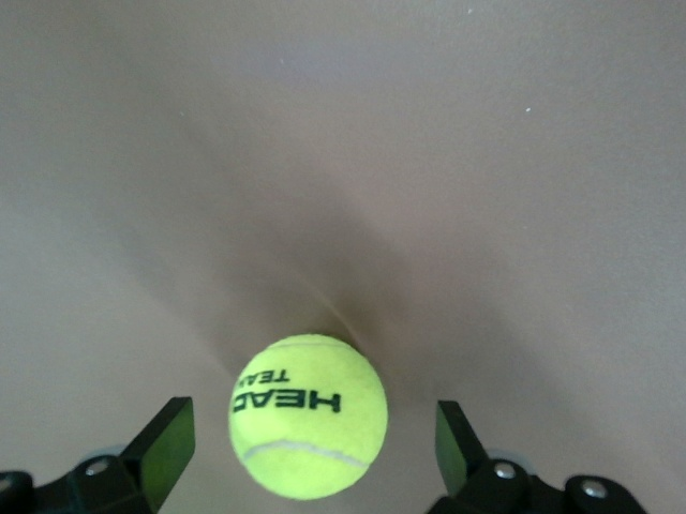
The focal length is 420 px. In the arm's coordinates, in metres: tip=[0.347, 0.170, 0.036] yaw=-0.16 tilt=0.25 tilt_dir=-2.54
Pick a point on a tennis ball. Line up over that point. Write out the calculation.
Tennis ball: pixel (308, 411)
Where the gripper would land: (318, 409)
Error right in the picture ≈ 0.000 m
Error up in the picture ≈ 0.011 m
Picture right, in the arm's axes = (cos(yaw), sin(yaw)) = (cos(-0.16), sin(-0.16)) = (0.987, -0.159)
Picture up, in the arm's axes = (-sin(yaw), cos(yaw)) = (0.159, 0.987)
Move = error right × picture right + error up × picture up = 0.000 × (0.987, -0.159) + 0.011 × (0.159, 0.987) = (0.002, 0.011) m
New position = tip + move = (0.347, 0.170) + (0.002, 0.011) = (0.349, 0.181) m
Length of the move = √(0.002² + 0.011²) = 0.011 m
Already lined up (within 0.02 m)? 0.011 < 0.02, so yes
